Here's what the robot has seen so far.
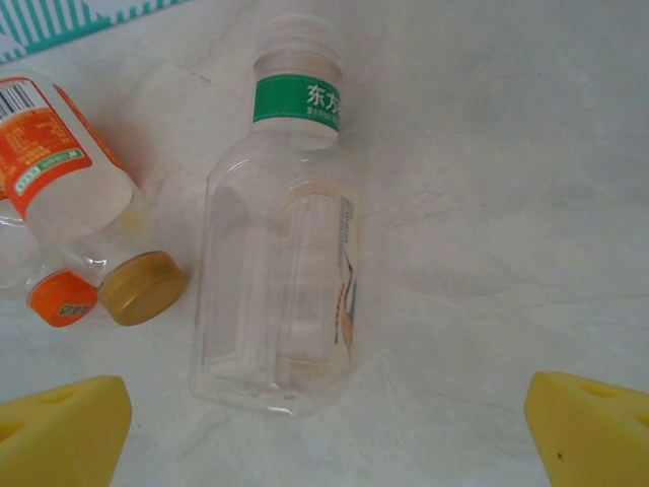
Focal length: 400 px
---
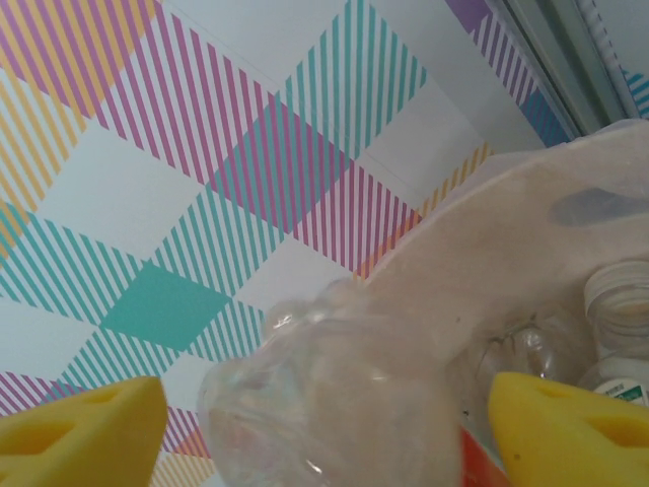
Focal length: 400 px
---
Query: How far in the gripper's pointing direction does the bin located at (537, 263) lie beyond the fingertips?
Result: 121 millimeters
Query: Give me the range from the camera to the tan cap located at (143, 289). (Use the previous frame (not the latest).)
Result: 191 millimeters
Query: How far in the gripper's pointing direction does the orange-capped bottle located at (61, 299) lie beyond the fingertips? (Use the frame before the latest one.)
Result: 119 millimeters
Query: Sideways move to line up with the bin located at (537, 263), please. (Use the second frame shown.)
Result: right 116 millimeters
